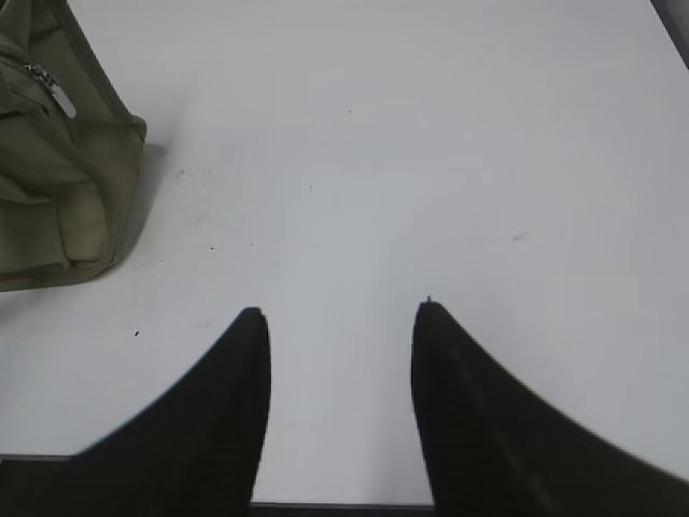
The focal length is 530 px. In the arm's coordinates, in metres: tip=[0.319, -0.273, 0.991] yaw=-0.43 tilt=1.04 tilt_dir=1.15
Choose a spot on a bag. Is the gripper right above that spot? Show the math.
Bag: at (53, 182)
Going straight down, the gripper lands at: (344, 504)
Error right in the picture ≈ -0.194 m
Error up in the picture ≈ 0.197 m
Picture right, in the arm's axes = (cos(yaw), sin(yaw)) = (cos(-0.43), sin(-0.43)) = (0.909, -0.417)
Picture up, in the arm's axes = (-sin(yaw), cos(yaw)) = (0.417, 0.909)
Move = error right × picture right + error up × picture up = -0.194 × (0.909, -0.417) + 0.197 × (0.417, 0.909) = (-0.094, 0.260) m
Goal = tip + move = (0.319, -0.273) + (-0.094, 0.260) = (0.225, -0.013) m
Length of the move = √((-0.094)² + 0.260²) = 0.276 m
Lined up (within 0.02 m)? 0.276 ≥ 0.02, so no
